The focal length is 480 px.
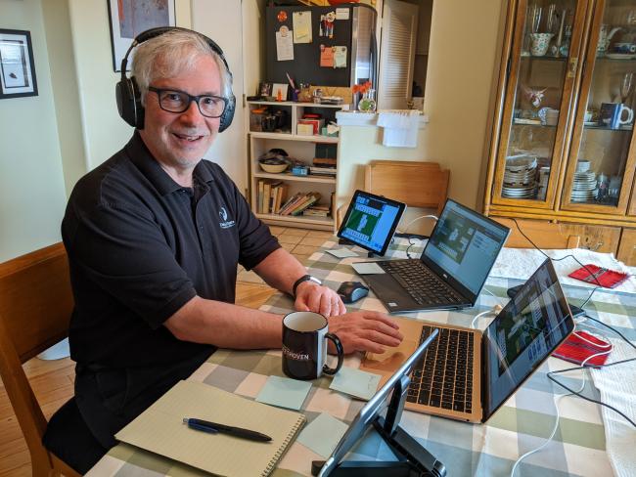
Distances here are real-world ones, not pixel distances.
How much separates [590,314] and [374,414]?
861 millimetres

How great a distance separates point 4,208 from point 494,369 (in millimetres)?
2039

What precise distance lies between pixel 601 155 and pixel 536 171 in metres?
0.35

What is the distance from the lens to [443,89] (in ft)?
9.16

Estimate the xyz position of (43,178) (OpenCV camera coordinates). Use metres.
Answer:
(-1.26, -0.28, 2.19)

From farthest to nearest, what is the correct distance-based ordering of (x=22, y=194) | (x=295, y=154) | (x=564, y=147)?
(x=295, y=154) > (x=564, y=147) > (x=22, y=194)

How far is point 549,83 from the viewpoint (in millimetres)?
2590

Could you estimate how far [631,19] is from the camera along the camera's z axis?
8.01ft

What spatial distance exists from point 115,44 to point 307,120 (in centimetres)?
193

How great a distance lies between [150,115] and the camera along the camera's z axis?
1.16 m

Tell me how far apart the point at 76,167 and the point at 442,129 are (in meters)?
2.01

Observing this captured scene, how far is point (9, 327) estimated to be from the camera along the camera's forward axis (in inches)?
41.6

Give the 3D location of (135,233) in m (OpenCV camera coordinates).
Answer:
(-0.39, -0.01, 1.01)

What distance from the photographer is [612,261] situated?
1601mm

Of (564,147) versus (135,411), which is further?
(564,147)

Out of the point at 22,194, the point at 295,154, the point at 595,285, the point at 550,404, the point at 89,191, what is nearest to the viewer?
the point at 550,404

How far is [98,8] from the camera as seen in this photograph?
2.24 metres

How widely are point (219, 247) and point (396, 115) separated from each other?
185 cm

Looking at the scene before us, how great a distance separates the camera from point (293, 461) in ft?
2.33

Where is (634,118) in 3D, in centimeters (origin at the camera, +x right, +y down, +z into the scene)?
(166, -63, 249)

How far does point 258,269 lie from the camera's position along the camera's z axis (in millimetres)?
1446

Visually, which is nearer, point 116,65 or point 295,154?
point 116,65

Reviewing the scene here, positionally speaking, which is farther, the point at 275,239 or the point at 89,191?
the point at 275,239
